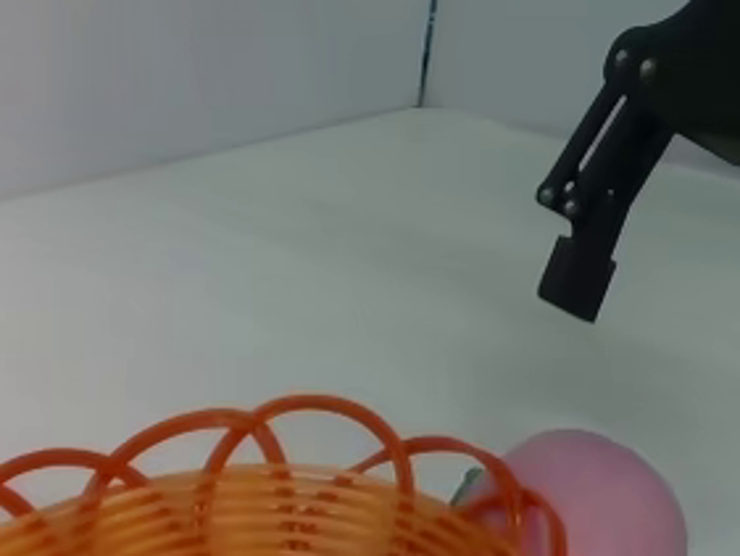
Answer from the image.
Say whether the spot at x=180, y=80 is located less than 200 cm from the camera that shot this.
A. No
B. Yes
B.
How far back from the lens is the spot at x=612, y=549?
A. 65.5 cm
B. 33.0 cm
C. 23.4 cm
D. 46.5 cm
B.
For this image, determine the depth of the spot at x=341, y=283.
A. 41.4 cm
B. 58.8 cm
B.
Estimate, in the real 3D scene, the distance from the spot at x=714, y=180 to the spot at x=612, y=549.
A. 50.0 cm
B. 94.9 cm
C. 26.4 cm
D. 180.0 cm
A.
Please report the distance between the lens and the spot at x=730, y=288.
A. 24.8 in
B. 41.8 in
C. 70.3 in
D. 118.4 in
A.
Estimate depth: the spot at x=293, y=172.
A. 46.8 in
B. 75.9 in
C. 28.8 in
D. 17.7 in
C.
